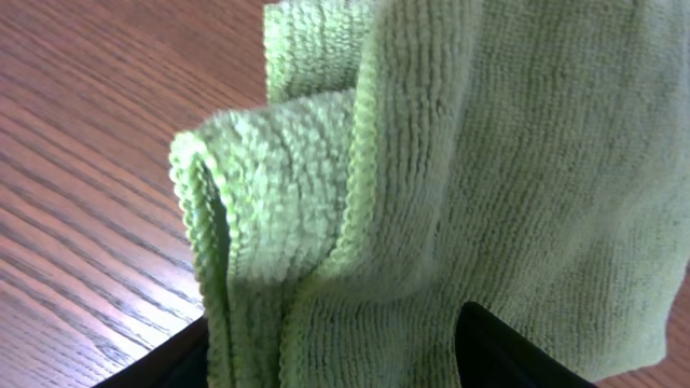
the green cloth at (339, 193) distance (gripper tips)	1.6 inches.
